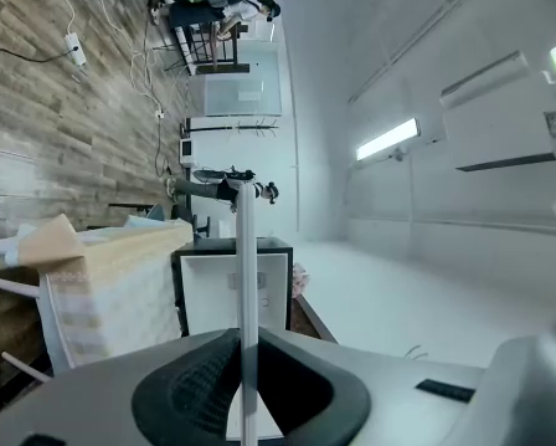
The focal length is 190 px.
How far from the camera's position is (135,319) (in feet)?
1.170

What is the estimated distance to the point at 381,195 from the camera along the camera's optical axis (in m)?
2.952

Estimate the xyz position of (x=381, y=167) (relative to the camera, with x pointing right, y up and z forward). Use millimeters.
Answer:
(1715, 915, 2935)

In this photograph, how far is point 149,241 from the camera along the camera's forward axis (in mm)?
474

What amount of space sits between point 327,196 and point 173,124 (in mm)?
3097

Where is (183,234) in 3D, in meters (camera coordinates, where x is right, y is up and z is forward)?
(-0.444, -0.050, 0.804)

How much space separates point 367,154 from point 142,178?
3187 mm

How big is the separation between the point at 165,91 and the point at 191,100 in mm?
1264

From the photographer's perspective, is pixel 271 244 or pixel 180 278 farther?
pixel 271 244

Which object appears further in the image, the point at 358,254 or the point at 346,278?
the point at 358,254

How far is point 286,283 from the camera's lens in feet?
2.388

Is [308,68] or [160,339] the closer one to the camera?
[160,339]

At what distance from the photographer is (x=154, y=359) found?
0.054 meters

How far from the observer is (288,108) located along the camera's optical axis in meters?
3.520

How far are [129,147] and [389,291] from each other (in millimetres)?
2502

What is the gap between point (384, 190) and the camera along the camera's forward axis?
9.493ft

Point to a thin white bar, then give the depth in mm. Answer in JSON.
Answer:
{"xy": [246, 324], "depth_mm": 89}

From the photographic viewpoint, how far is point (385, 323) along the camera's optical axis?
84.8cm
